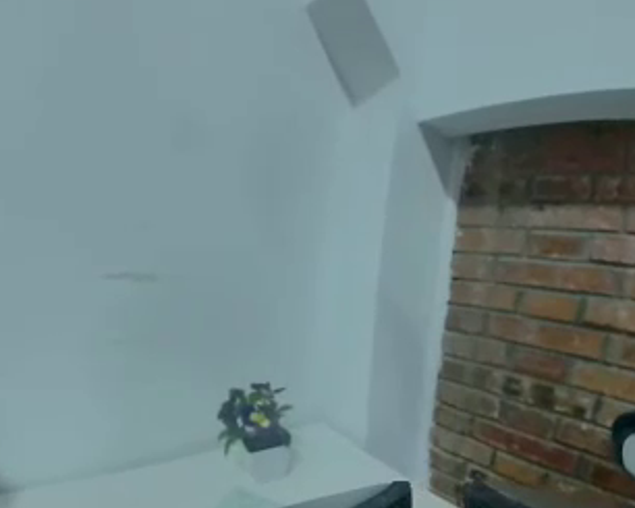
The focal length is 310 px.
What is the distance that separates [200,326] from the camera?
0.55m

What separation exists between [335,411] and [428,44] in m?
0.81

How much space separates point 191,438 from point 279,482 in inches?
7.29

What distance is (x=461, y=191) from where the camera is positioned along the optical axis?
26.74 inches

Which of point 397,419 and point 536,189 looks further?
point 397,419

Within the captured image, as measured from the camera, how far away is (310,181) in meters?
0.68

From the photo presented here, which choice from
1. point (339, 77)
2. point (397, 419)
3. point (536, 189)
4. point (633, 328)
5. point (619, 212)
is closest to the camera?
point (633, 328)

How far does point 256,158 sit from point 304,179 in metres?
0.10

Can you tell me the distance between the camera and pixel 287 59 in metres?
0.64

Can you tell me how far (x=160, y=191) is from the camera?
1.733ft

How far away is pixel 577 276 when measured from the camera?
43.3 centimetres

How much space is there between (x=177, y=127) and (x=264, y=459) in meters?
0.54

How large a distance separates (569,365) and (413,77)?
650 millimetres

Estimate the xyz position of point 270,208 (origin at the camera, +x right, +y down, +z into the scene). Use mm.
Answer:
(-89, -86, 633)

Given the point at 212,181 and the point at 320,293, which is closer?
the point at 212,181

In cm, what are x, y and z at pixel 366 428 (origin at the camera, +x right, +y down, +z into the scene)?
(8.0, 34.3, 56.0)

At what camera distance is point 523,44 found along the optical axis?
17.36 inches

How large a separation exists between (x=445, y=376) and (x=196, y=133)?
0.69 metres

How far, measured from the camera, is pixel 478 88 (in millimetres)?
507

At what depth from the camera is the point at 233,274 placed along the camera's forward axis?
591mm

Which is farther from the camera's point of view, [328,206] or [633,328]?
[328,206]

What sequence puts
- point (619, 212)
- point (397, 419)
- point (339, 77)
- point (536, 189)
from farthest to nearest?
point (339, 77), point (397, 419), point (536, 189), point (619, 212)

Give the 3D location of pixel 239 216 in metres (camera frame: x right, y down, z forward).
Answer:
(-0.139, -0.068, 0.600)
